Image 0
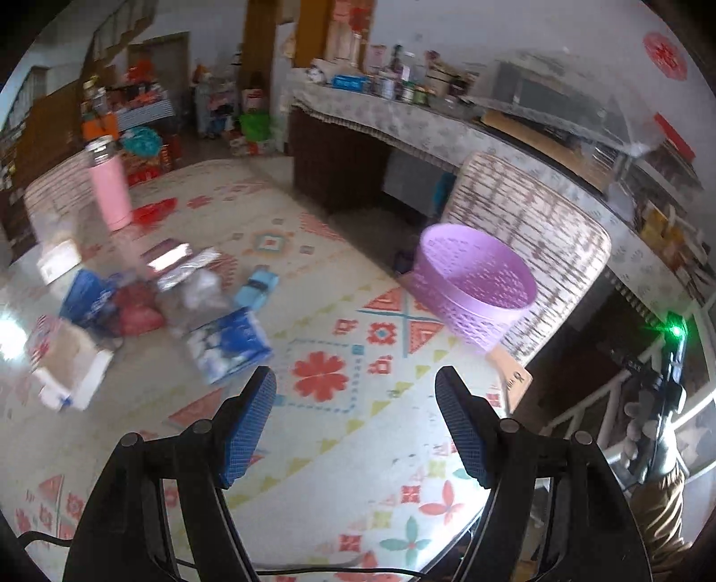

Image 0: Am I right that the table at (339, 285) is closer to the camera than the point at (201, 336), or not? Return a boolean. False
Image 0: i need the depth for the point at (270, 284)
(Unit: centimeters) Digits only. 31.4
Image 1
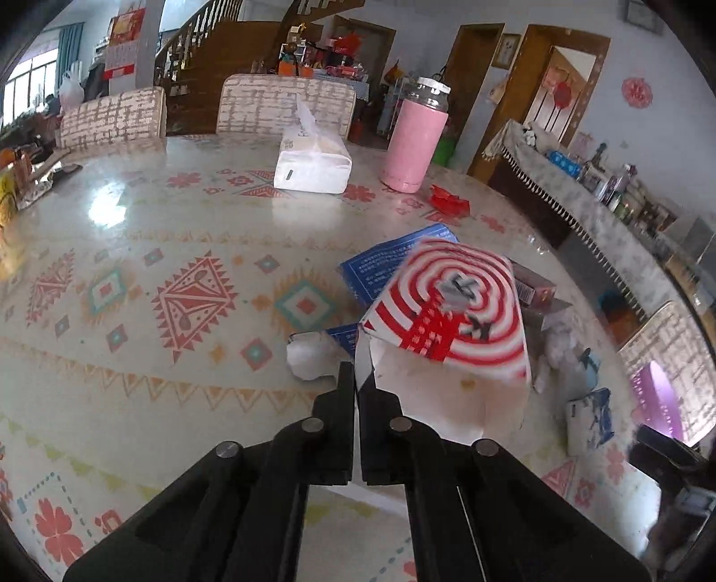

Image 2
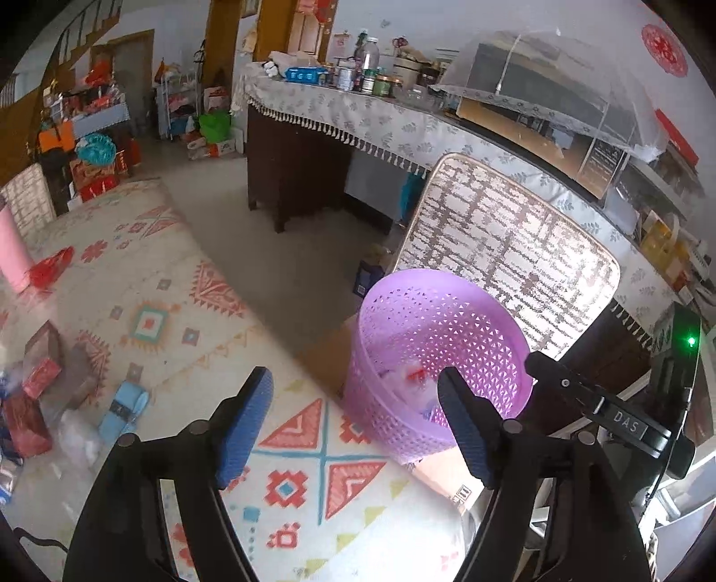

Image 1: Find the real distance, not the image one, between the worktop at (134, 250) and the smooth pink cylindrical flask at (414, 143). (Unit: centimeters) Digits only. 37.4
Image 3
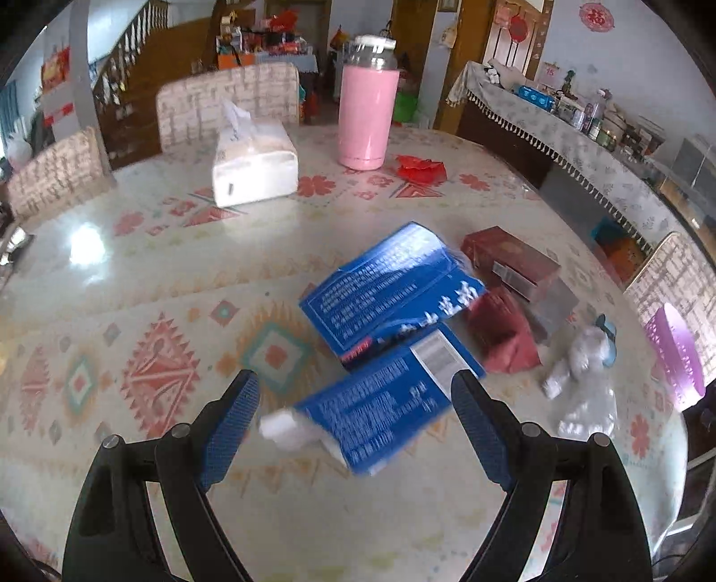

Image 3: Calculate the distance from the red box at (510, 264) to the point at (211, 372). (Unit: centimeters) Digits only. 24.8
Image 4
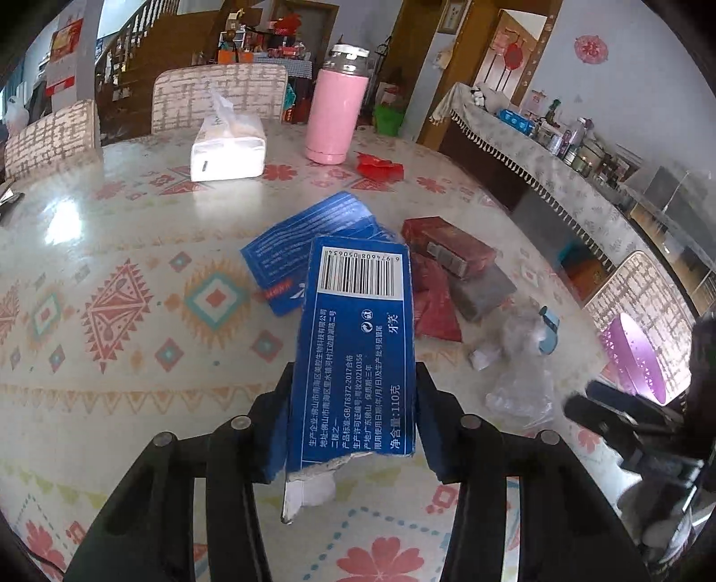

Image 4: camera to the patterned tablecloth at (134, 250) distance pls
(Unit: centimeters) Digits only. 19.5
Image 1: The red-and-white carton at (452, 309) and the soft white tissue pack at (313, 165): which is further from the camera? soft white tissue pack
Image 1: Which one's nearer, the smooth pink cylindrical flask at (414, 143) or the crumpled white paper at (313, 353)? crumpled white paper
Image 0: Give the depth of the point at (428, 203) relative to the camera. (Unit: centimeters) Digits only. 170.8
